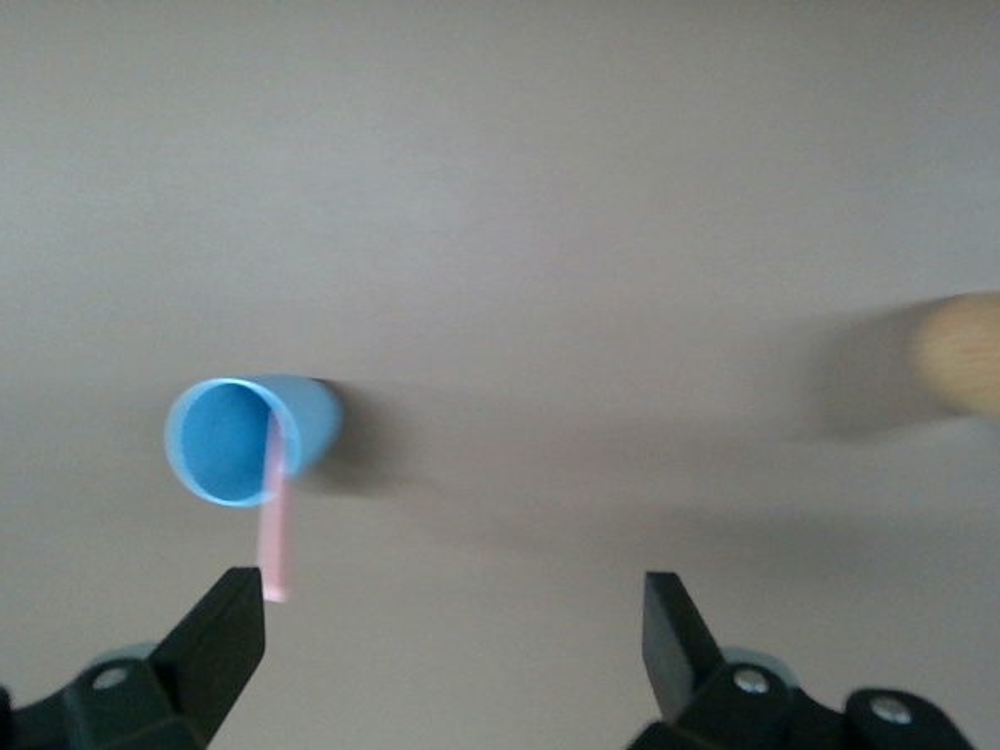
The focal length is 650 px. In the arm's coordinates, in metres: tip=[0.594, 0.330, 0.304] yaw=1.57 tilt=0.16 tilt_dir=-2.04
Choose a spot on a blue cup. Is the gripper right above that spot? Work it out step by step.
Blue cup: pixel (218, 422)
Going straight down, the gripper lands at: (544, 413)
Error right in the picture ~ -0.214 m
Error up in the picture ~ 0.002 m
Picture right, in the arm's axes = (cos(yaw), sin(yaw)) = (cos(1.57), sin(1.57)) = (0.001, 1.000)
Picture up, in the arm's axes = (-sin(yaw), cos(yaw)) = (-1.000, 0.001)
Move = error right * picture right + error up * picture up = -0.214 * (0.001, 1.000) + 0.002 * (-1.000, 0.001) = (-0.002, -0.214) m
New position = tip + move = (0.594, 0.330) + (-0.002, -0.214) = (0.592, 0.116) m
Length of the move = sqrt((-0.002)**2 + (-0.214)**2) = 0.214 m
Lined up (within 0.02 m)? 0.214 >= 0.02, so no
